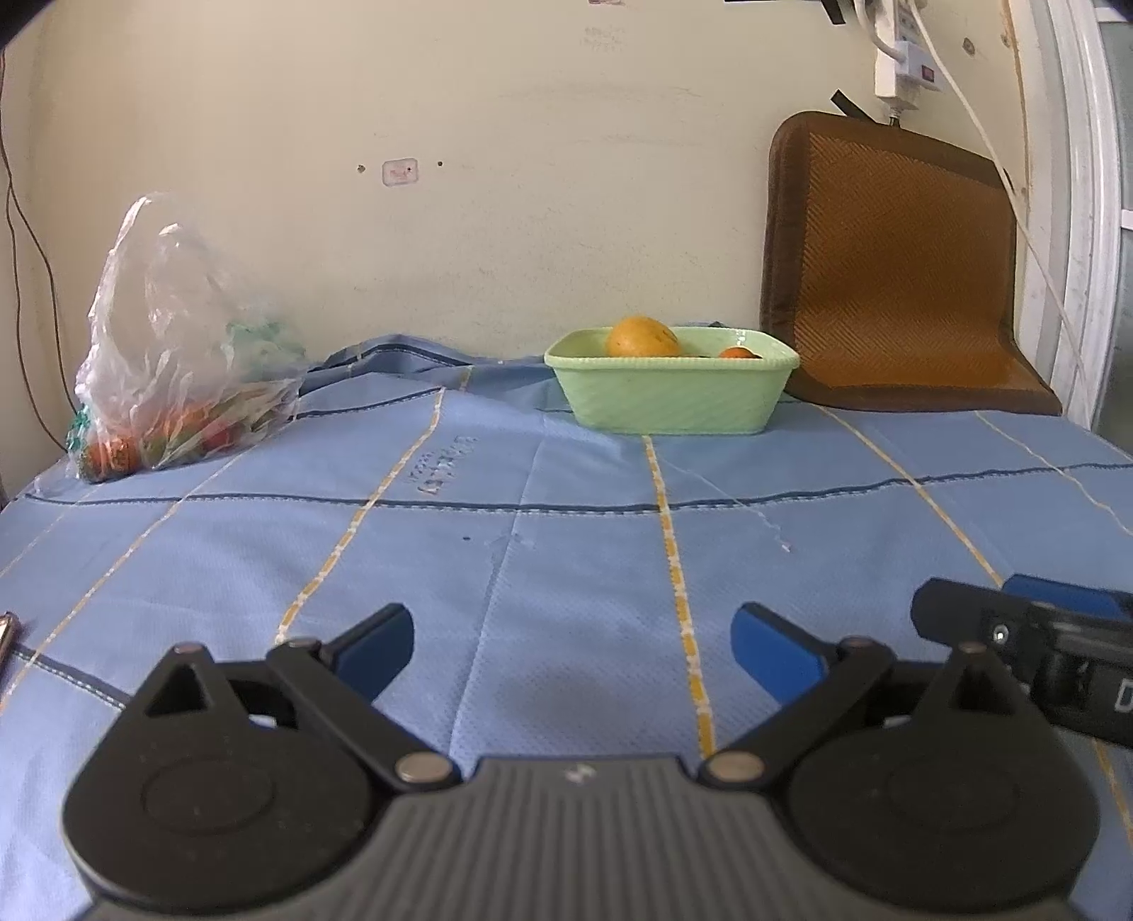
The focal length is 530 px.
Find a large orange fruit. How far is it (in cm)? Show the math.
Location: (639, 337)
Edges: (608, 336), (675, 336)
Apparent size = 675 − 608 = 67 px
Real size ≈ 5.7 cm
Depth = focal length × real size ÷ apparent size = 530 × 5.7 ÷ 67 = 45.1 cm
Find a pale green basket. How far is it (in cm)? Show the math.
Location: (690, 394)
Edges: (559, 380), (787, 380)
Apparent size = 787 − 559 = 228 px
Real size ≈ 15.1 cm
Depth = focal length × real size ÷ apparent size = 530 × 15.1 ÷ 228 = 35.1 cm
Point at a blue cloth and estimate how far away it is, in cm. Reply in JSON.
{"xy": [513, 526], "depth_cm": 25.5}
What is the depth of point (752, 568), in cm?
21.6
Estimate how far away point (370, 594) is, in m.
0.211
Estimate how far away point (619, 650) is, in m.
0.180
